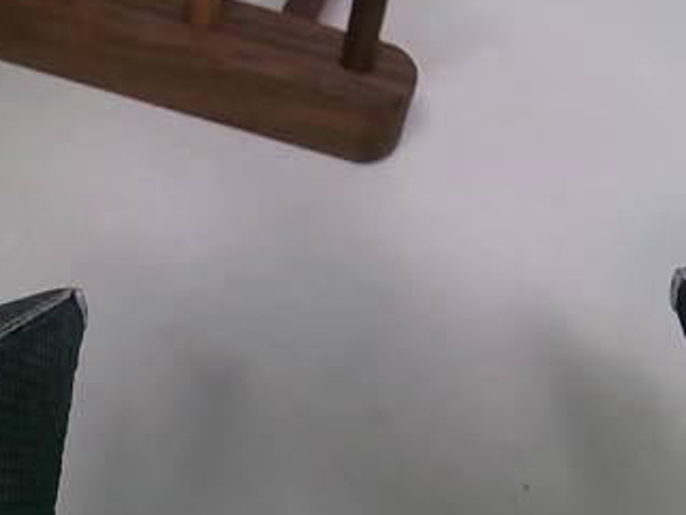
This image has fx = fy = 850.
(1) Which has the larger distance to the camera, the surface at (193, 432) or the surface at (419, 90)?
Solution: It would be the surface at (419, 90).
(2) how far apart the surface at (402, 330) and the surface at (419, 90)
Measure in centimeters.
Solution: Straight line: 7.7 centimetres.
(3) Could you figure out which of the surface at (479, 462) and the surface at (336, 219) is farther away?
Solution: The surface at (336, 219) is more distant.
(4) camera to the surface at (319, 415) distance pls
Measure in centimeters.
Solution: Approximately 14.8 centimetres.
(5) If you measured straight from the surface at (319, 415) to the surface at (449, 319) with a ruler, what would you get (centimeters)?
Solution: Close to 3.4 centimetres.
